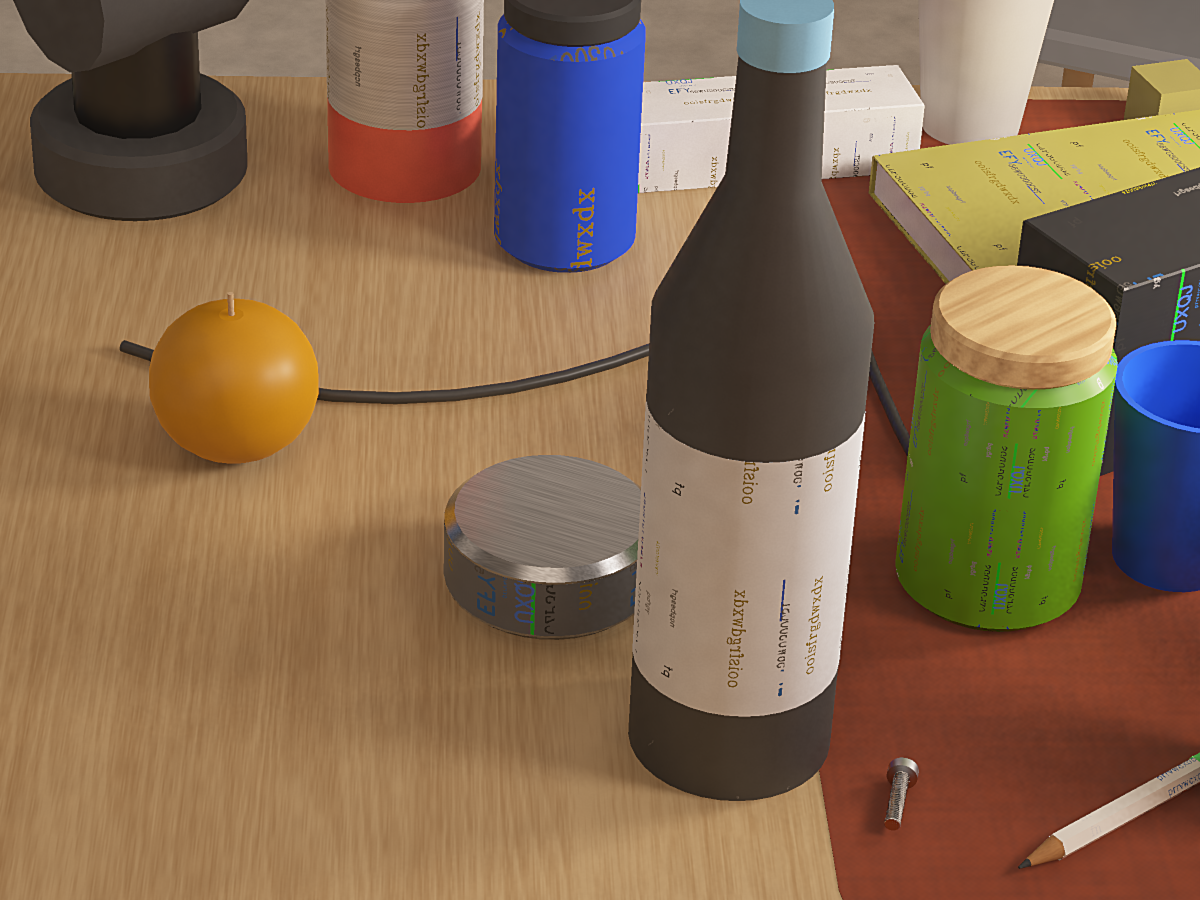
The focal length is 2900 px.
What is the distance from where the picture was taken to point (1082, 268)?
3.951ft

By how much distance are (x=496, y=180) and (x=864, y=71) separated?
219 mm

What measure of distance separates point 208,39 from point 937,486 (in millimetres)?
2159

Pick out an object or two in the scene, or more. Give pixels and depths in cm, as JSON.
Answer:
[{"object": "can", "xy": [544, 546], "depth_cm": 112.6}, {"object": "jar", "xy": [1006, 447], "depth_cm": 109.2}]

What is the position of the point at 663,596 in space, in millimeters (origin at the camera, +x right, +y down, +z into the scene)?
(22, 52, 1023)

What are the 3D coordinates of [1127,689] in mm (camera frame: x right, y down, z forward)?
(204, 93, 1121)

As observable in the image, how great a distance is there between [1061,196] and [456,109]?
29.5 cm

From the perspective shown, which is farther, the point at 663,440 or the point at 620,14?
the point at 620,14

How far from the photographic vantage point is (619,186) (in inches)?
52.93

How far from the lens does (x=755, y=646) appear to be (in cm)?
101.8

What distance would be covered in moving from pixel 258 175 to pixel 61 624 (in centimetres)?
36.6

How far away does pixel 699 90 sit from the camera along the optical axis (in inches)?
56.67

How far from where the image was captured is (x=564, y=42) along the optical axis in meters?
1.295

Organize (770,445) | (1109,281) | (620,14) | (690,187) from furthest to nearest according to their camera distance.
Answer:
(690,187) > (620,14) > (1109,281) > (770,445)

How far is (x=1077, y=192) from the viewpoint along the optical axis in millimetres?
1402

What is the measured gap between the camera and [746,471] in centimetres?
97.6

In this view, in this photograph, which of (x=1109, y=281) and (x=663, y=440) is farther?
(x=1109, y=281)

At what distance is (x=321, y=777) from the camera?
1.062 metres
